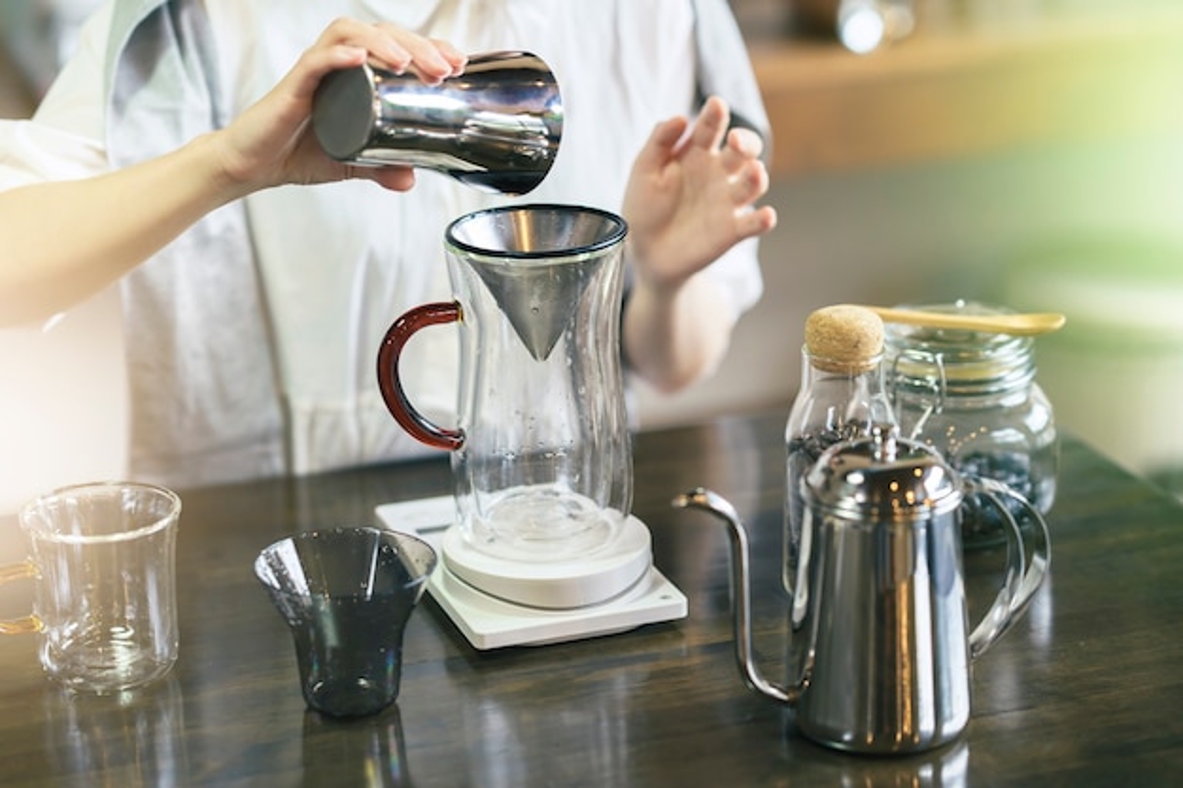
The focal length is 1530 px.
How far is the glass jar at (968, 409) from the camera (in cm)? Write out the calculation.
Endpoints: (968, 303), (970, 549)
True size ~ 20.3 cm
Size in the image = sqrt((970 - 968)**2 + (549 - 303)**2) = 246 px
Distance from the camera = focal length * true size / size in the image = 1530 * 20.3 / 246 = 126.3 cm
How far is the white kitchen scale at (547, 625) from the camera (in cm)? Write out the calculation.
Endpoints: (375, 507), (687, 616)
True size ~ 24.2 cm
Size in the image = sqrt((687 - 375)**2 + (616 - 507)**2) = 330 px
Distance from the camera = focal length * true size / size in the image = 1530 * 24.2 / 330 = 112.2 cm
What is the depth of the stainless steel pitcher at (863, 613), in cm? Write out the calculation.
Endpoints: (676, 507), (1036, 507)
True size ~ 22.2 cm
Size in the image = 1036 - 676 = 360 px
Distance from the camera = focal length * true size / size in the image = 1530 * 22.2 / 360 = 94.3 cm
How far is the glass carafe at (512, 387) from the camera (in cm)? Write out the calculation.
Endpoints: (508, 205), (508, 558)
True size ~ 26.7 cm
Size in the image = 558 - 205 = 353 px
Distance from the camera = focal length * true size / size in the image = 1530 * 26.7 / 353 = 115.7 cm
